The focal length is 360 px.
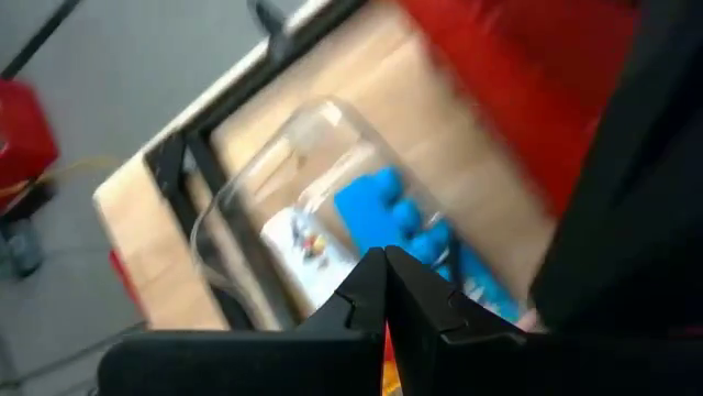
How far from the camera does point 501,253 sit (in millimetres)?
307

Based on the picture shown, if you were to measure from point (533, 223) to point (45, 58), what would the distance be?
213.7 cm

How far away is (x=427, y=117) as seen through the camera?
0.326 metres

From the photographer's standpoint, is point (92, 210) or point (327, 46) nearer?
point (327, 46)

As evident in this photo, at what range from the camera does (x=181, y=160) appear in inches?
14.78

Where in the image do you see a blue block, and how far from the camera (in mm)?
(391, 215), 317 mm

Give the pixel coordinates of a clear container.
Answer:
[275, 175]

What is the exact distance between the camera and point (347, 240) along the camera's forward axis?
0.349 metres

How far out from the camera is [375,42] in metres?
0.341

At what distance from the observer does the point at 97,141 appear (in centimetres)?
150.4

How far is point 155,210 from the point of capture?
405mm

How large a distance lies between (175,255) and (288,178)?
160 millimetres

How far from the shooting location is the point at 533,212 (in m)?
0.299

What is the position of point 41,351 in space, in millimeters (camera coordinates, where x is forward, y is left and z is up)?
(1605, 1426, -684)

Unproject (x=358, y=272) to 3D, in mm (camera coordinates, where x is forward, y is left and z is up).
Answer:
(84, -1, -17)

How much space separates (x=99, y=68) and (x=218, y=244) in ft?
5.197

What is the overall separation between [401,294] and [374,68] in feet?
0.989

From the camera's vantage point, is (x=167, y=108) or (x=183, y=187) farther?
(x=167, y=108)

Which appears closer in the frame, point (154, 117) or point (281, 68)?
point (281, 68)
